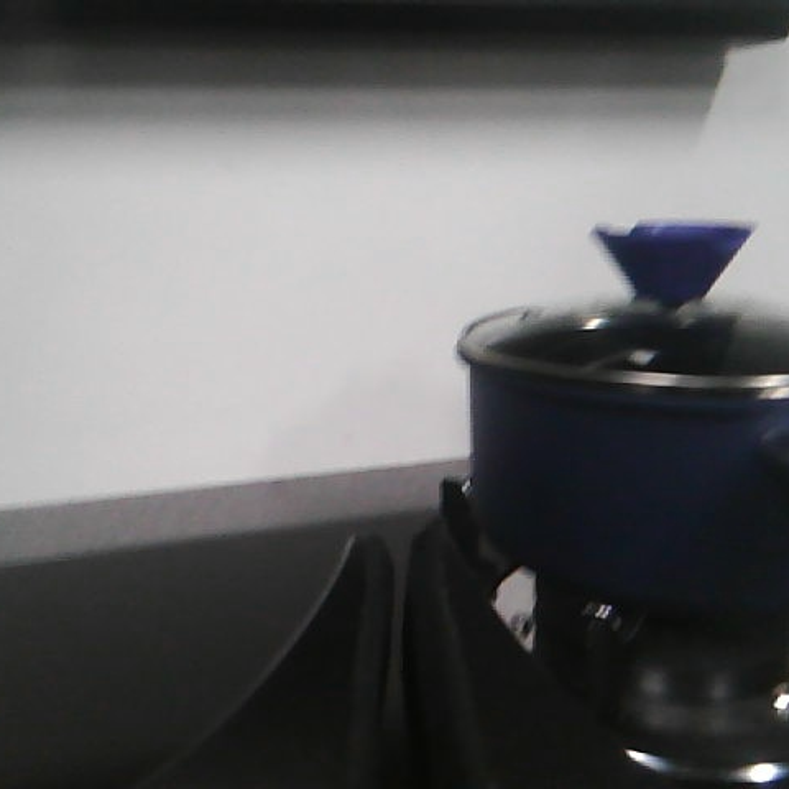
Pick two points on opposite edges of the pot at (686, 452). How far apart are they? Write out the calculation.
Actual span: about 13.8 cm
Edges: (692, 226), (692, 613)
Span in the image = 613 - 226 = 387 px
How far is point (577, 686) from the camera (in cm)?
31.8
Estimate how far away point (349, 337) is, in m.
0.58
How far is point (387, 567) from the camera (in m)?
0.10
